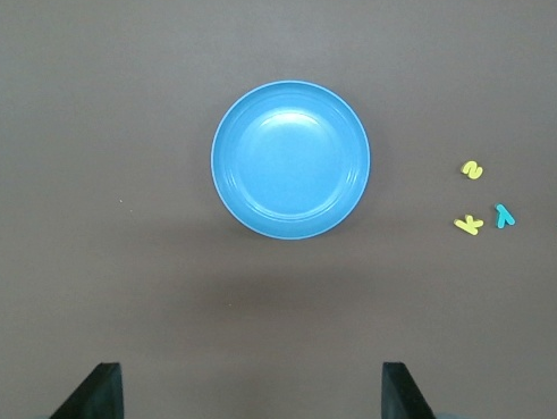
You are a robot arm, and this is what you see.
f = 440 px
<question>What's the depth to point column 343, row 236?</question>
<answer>Somewhere near 58.9 centimeters.</answer>
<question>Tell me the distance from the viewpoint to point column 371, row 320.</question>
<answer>About 61.1 centimeters.</answer>
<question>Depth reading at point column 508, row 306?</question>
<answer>About 60.6 centimeters from the camera.</answer>
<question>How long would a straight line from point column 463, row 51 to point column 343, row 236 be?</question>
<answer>The distance is about 27.9 centimeters.</answer>
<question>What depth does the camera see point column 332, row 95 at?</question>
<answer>The depth is 52.9 centimeters.</answer>
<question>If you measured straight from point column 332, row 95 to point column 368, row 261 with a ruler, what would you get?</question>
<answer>Estimated: 22.5 centimeters.</answer>
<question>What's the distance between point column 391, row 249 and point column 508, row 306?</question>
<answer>It's about 18.6 centimeters.</answer>
